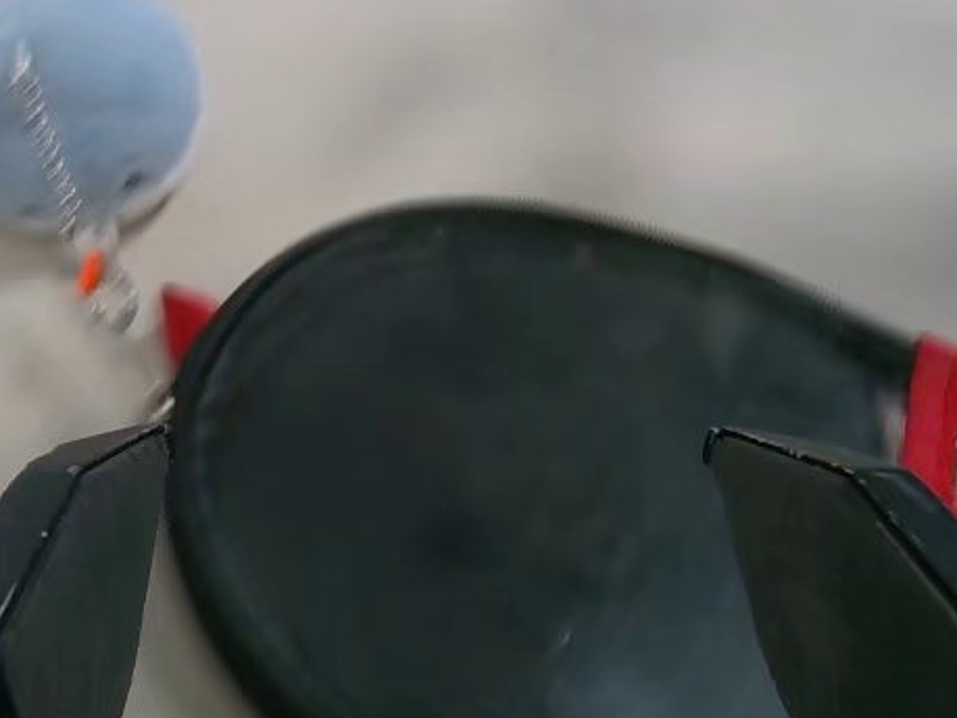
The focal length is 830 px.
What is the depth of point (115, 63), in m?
0.216
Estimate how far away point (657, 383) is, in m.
0.211
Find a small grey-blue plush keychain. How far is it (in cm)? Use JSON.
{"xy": [69, 97], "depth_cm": 21.2}
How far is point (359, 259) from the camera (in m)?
0.214
